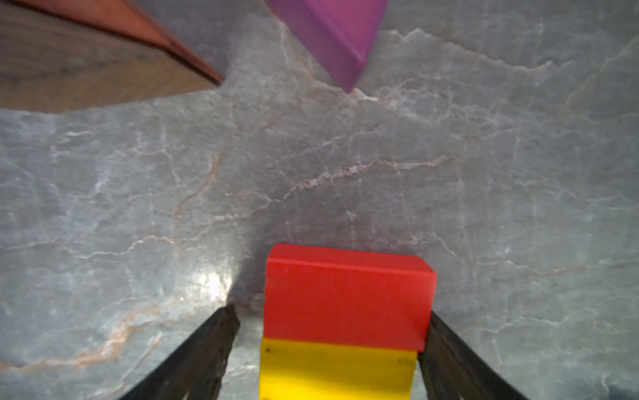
From the fingertips, the distance to the yellow block at (305, 370) comes to 1.9 cm.
